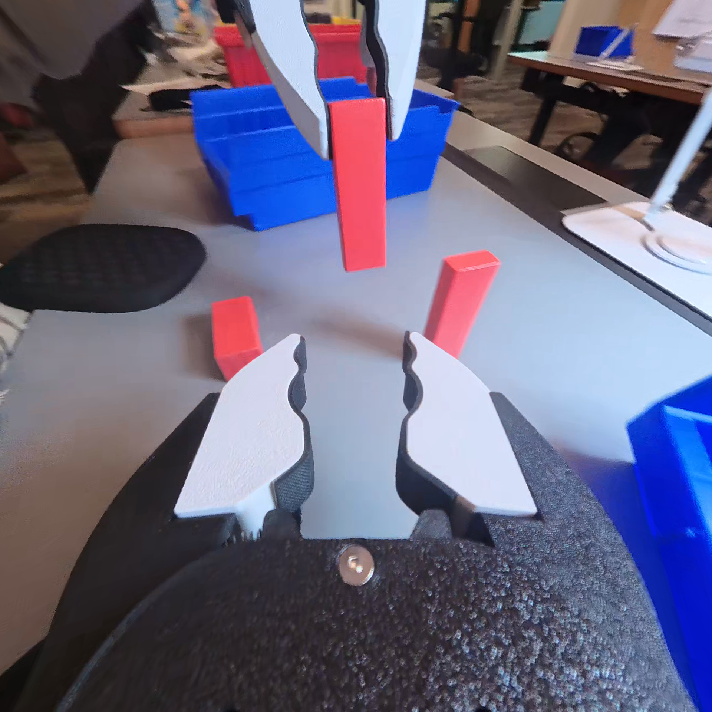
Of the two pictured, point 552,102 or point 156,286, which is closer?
point 156,286

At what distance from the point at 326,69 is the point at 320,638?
938 mm

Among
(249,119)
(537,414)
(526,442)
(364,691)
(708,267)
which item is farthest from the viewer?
(249,119)

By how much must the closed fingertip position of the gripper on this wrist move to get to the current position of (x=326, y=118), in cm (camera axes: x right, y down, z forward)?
(-1.4, -11.1, 0.5)

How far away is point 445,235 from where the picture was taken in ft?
1.190

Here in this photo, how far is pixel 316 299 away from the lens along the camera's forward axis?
287 millimetres

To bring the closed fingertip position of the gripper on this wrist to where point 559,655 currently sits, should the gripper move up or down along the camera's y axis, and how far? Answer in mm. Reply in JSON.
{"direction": "down", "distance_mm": 49}

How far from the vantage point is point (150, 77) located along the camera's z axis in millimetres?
878

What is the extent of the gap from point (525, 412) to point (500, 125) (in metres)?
4.112

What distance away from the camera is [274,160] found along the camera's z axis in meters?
0.311

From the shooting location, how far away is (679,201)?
144.2cm

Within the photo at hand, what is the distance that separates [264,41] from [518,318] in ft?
0.841

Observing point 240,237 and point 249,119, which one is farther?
point 249,119

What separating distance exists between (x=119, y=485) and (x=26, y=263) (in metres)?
0.268

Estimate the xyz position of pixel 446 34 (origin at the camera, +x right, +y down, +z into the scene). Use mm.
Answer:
(1302, -4639, 4307)

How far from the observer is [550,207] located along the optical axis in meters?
0.410

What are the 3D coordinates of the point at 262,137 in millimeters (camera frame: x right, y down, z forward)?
(-90, -212, 289)

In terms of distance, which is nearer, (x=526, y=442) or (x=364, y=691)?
(x=364, y=691)

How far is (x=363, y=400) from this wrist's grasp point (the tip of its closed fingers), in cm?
8.3

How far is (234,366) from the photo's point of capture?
0.702 feet

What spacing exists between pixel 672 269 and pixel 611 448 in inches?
10.02

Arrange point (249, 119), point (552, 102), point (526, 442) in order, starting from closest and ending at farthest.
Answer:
point (526, 442) → point (249, 119) → point (552, 102)

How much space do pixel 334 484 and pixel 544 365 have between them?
0.612 ft

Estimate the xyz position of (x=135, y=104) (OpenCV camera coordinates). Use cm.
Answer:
(-48.1, -54.9, 65.1)

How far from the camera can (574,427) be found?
204 millimetres

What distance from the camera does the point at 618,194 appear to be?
1.439 feet

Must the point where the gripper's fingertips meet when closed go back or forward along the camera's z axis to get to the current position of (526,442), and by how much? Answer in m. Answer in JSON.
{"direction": "back", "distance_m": 0.068}
